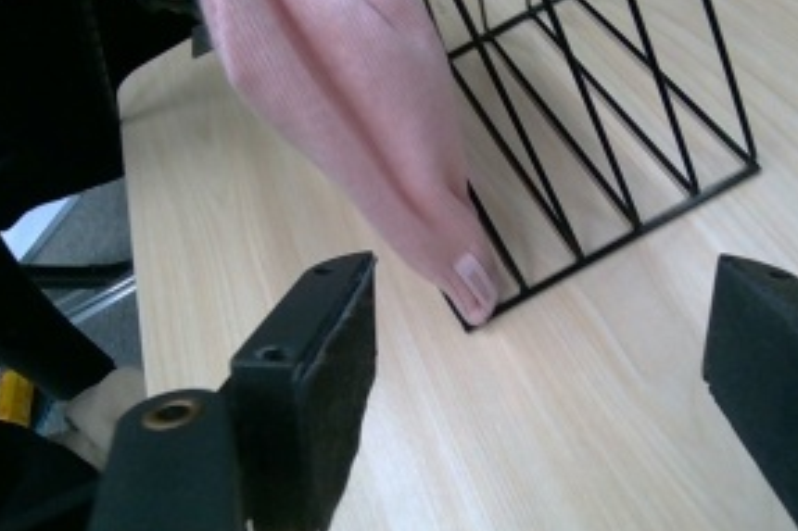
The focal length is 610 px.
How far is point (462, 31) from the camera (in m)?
0.411
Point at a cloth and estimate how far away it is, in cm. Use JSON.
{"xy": [318, 20], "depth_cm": 19.0}
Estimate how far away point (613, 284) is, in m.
0.280
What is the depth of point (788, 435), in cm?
7.9
